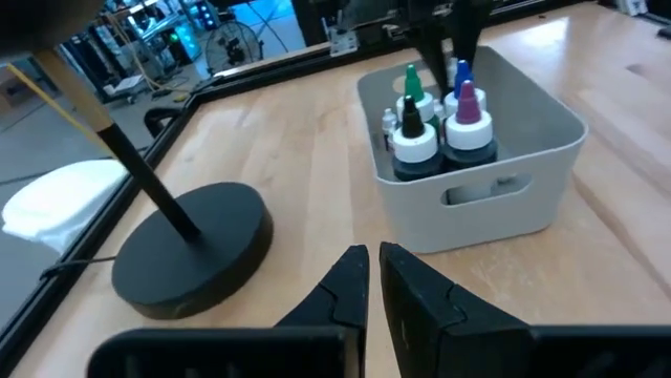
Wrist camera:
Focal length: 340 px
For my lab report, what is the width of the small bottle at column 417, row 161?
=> around 2.6 cm
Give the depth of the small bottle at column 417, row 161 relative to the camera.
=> around 21.8 cm
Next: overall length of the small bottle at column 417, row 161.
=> around 4.5 cm
